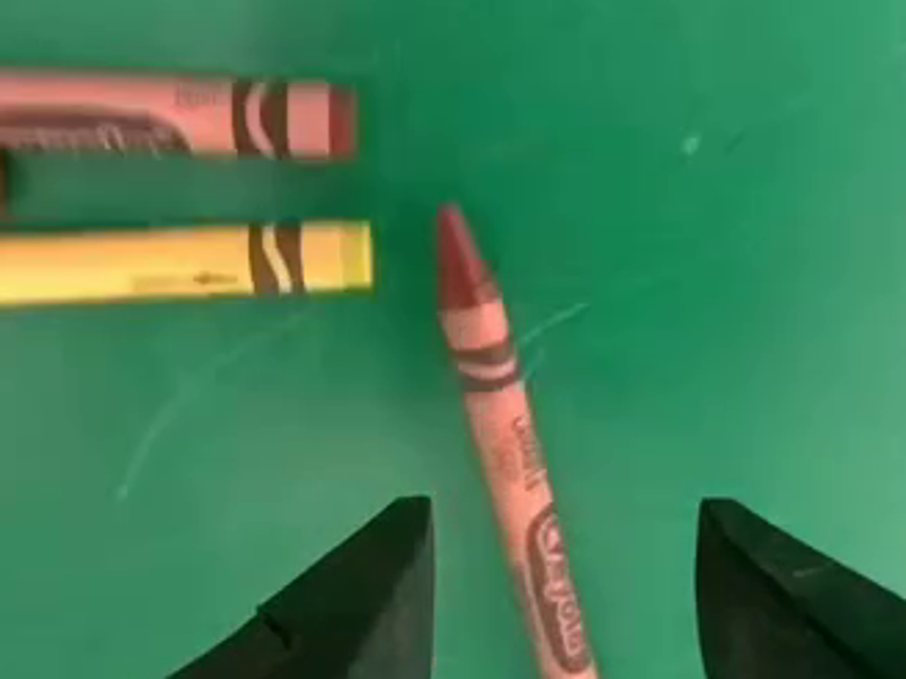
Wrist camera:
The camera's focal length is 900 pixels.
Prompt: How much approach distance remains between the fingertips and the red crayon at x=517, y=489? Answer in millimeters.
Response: About 19 millimeters.

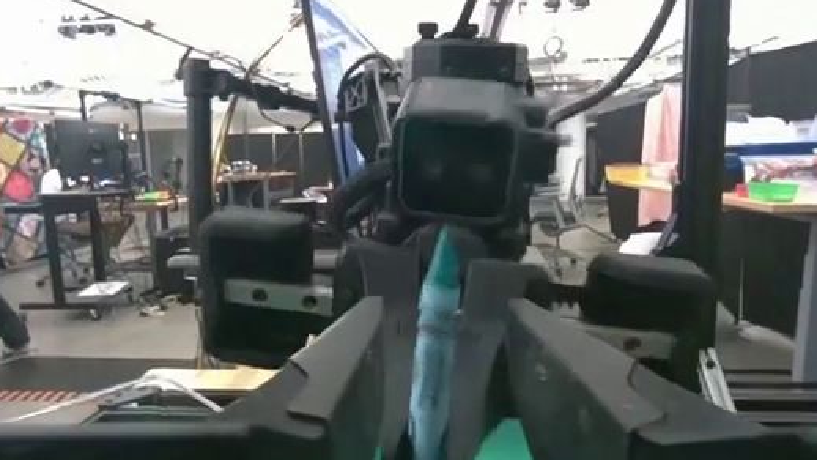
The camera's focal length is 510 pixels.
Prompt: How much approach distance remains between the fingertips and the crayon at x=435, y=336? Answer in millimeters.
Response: About 9 millimeters.

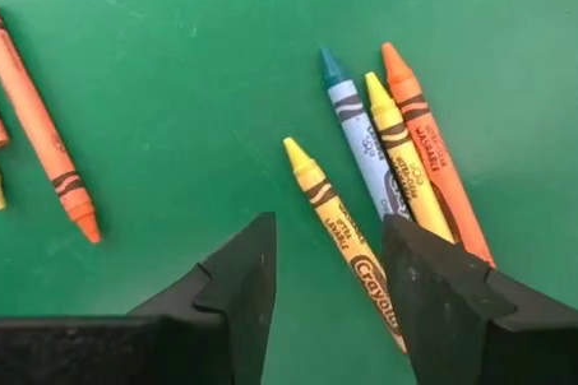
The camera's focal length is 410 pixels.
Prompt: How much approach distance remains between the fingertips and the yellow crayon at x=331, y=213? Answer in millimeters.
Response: About 20 millimeters.

